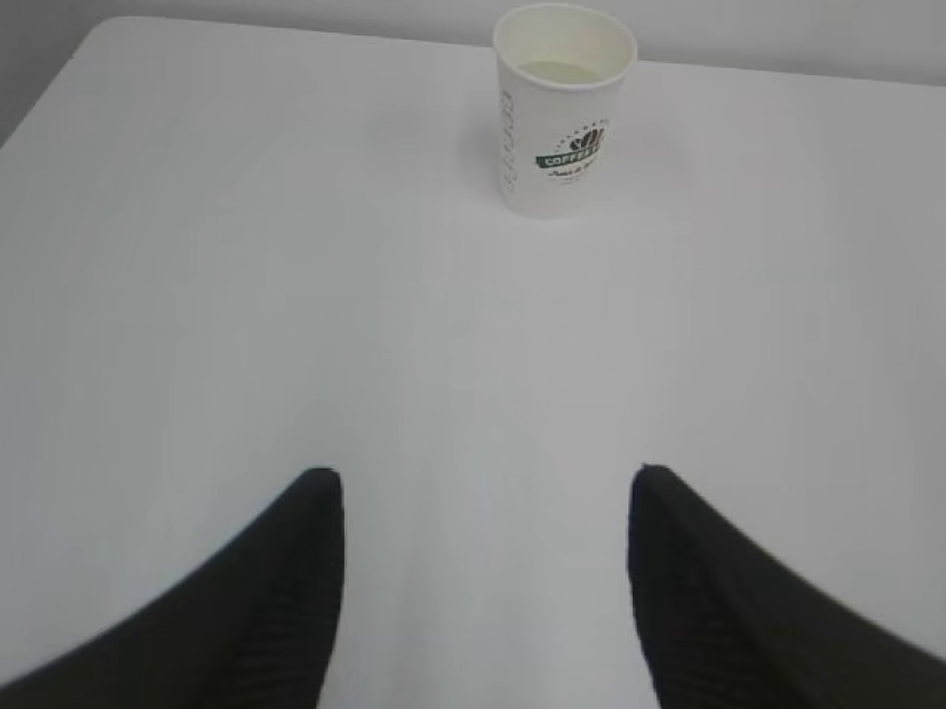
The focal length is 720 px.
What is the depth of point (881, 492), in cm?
38.2
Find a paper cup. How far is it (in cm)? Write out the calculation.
Pixel: (562, 111)
Endpoints: (498, 110), (617, 110)
Size in the image = 617 - 498 = 119 px
Actual size ≈ 7.2 cm
Depth = focal length × actual size / size in the image = 720 × 7.2 / 119 = 43.6 cm
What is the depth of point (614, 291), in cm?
46.4
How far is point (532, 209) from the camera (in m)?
0.499
